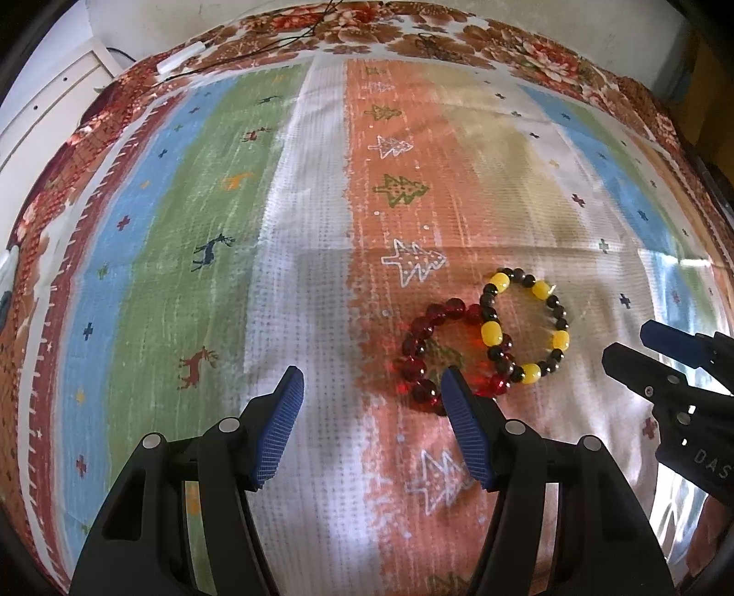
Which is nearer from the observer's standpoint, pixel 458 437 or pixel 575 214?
pixel 458 437

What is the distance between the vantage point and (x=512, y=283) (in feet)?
0.59

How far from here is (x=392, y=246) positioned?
0.616ft

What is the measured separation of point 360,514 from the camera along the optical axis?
116 mm

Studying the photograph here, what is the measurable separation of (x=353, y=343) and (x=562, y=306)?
148 millimetres

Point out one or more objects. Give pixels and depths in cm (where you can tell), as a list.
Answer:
- red bead bracelet [424, 350]
- floral cover [413, 36]
- yellow-and-dark bead bracelet [527, 321]
- striped cloth [320, 274]: 17.6 cm

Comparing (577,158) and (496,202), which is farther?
(577,158)

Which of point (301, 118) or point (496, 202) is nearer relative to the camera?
point (496, 202)

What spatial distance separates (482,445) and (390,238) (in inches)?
5.87

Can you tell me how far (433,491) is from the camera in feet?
0.41

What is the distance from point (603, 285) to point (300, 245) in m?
0.25

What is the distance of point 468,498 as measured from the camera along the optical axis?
123mm

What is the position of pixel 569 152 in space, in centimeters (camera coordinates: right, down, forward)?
(25.6, -19.5, 26.1)

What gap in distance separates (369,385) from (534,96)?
55.1 centimetres

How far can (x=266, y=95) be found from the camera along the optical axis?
0.28 meters

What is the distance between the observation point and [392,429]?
0.14 meters

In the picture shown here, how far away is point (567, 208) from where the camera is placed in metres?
0.21

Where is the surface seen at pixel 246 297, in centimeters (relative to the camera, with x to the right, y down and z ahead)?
(-7.9, -0.3, 16.4)
